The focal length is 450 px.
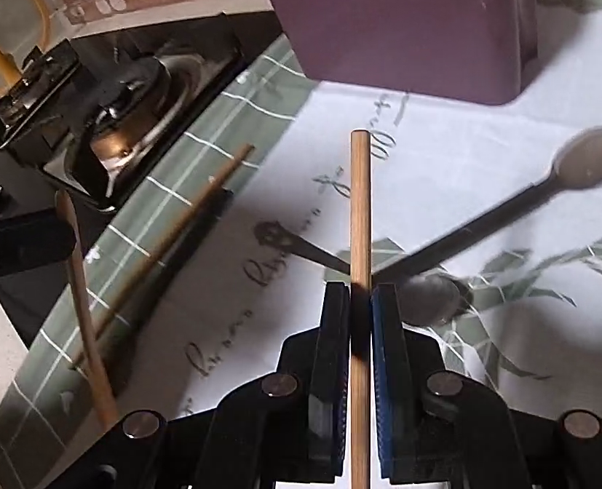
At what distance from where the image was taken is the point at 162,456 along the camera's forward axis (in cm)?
7.2

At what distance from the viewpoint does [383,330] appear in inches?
3.88

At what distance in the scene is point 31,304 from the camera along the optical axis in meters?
0.332

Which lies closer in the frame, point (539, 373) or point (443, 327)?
point (539, 373)

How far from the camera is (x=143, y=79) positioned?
407 millimetres

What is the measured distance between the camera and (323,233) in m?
0.258

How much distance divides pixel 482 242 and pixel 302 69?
0.214 meters

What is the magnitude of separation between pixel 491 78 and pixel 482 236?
0.335ft

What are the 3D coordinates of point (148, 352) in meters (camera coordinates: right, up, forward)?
(-0.094, -0.068, 0.260)

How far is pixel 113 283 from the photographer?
0.979 feet

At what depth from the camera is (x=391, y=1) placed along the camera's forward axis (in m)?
0.233

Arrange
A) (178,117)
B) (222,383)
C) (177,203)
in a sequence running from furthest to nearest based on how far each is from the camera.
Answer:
(178,117) > (177,203) > (222,383)

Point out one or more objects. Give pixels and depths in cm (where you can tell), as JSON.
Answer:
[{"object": "wooden chopstick", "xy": [360, 212], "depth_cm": 13.9}, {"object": "wooden spoon handle", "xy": [83, 317]}, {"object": "caddy", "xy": [421, 16], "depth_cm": 23.1}]

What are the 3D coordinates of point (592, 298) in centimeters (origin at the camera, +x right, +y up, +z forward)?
(13.1, -2.9, 17.2)

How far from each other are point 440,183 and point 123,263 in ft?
0.721

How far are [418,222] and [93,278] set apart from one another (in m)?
0.225

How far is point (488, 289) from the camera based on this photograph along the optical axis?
0.651 feet

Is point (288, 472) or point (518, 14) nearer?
point (288, 472)
